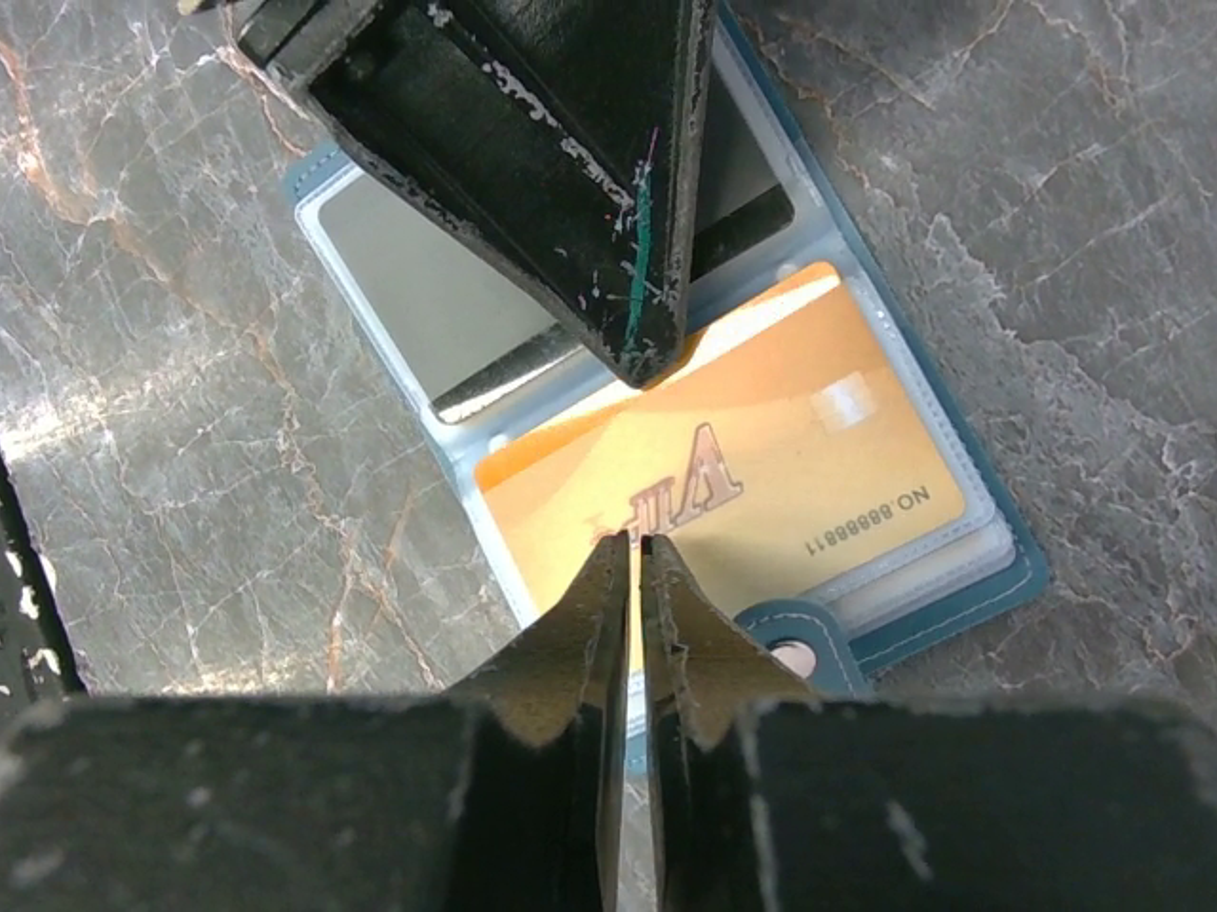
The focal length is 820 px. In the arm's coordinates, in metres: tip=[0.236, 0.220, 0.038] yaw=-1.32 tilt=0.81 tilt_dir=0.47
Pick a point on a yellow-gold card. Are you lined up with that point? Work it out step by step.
Yellow-gold card: at (767, 456)
Going straight down, the gripper lands at: (667, 520)
Error right in the image ~ 0.023 m
Error up in the image ~ 0.017 m
Image right, in the arm's axes = (cos(yaw), sin(yaw)) = (cos(-1.32), sin(-1.32)) = (0.248, -0.969)
Image up, in the arm's axes = (-sin(yaw), cos(yaw)) = (0.969, 0.248)
Move = error right * image right + error up * image up = 0.023 * (0.248, -0.969) + 0.017 * (0.969, 0.248) = (0.022, -0.018) m
Target = tip + move = (0.236, 0.220) + (0.022, -0.018) = (0.258, 0.202) m
Length of the move = sqrt(0.022**2 + (-0.018)**2) = 0.028 m
Lined up (within 0.02 m)? 0.028 >= 0.02, so no
